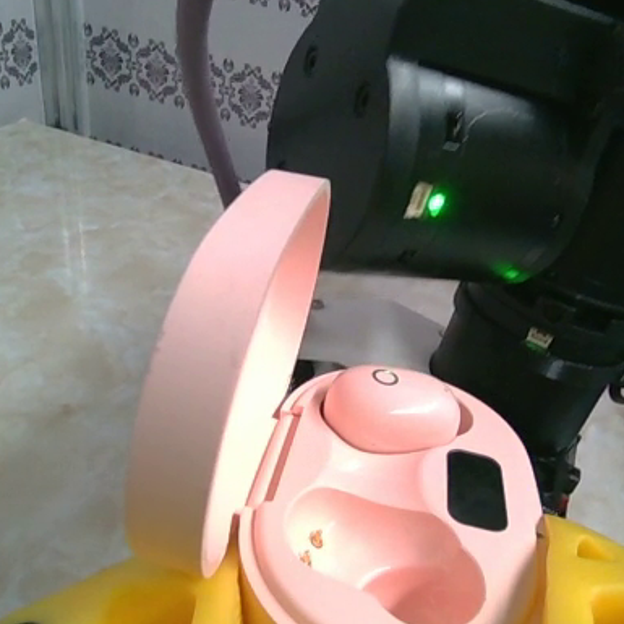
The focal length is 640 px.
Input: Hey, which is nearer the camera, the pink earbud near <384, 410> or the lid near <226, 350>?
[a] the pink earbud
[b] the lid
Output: b
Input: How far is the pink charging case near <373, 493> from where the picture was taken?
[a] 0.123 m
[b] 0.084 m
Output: b
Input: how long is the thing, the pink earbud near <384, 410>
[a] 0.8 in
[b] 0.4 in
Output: a
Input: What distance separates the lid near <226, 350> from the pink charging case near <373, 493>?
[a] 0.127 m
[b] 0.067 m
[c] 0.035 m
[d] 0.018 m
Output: c
